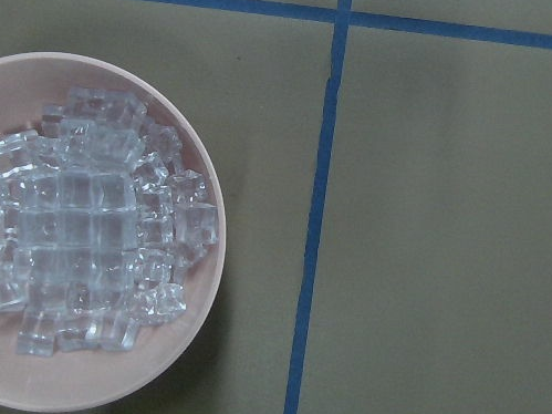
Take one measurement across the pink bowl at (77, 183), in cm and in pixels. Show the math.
Actual span ≈ 19.7 cm
Edge pixels: (77, 55), (77, 409)
Span in pixels = 409 - 55 = 354 px
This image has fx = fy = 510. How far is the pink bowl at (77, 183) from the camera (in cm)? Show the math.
Depth = focal length * actual span / span in pixels = 510 * 19.7 / 354 = 28.4 cm
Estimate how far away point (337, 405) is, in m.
0.38
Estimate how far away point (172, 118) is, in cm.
30.4
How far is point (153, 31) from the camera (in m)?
0.38
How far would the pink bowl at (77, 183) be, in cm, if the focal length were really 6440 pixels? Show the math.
Depth = focal length * actual span / span in pixels = 6440 * 19.7 / 354 = 358.4 cm
